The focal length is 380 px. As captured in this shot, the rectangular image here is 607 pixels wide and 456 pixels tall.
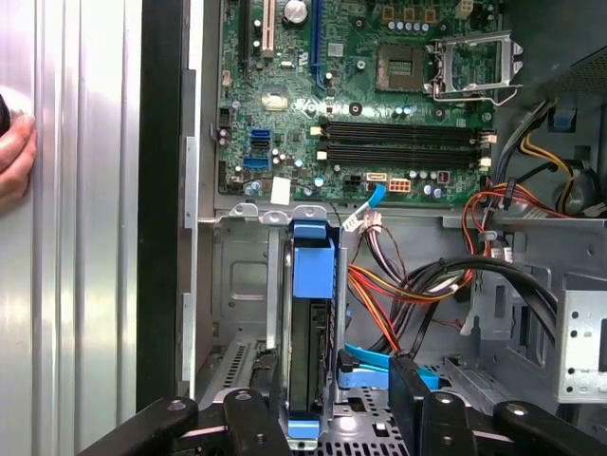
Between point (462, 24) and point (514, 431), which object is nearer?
point (514, 431)

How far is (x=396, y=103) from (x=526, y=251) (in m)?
0.166

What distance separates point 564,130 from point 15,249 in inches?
20.89

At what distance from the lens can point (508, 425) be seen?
4.10 inches

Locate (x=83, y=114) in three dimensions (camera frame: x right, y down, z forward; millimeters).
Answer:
(-206, -110, 348)

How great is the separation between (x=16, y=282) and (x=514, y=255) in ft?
1.459

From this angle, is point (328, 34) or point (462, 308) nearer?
point (328, 34)

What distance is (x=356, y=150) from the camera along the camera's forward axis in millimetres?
333

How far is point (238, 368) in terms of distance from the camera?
28.8cm

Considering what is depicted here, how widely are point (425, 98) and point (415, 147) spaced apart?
0.152 feet

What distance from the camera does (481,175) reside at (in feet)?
1.124

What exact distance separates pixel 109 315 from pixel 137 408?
203mm

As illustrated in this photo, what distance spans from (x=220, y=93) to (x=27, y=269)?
245 mm

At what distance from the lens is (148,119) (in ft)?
0.578

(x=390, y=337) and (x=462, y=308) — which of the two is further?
(x=462, y=308)

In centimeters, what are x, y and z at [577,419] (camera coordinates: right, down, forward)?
(16.3, 11.1, 22.1)

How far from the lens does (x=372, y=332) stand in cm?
35.6

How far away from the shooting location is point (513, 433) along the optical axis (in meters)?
0.103

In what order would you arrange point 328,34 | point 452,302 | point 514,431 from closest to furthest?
point 514,431 → point 328,34 → point 452,302

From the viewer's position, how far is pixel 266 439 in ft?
0.282

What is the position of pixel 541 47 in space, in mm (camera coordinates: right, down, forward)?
(185, -144, 290)

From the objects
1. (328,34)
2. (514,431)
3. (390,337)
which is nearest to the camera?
(514,431)

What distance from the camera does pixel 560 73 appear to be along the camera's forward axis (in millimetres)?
269
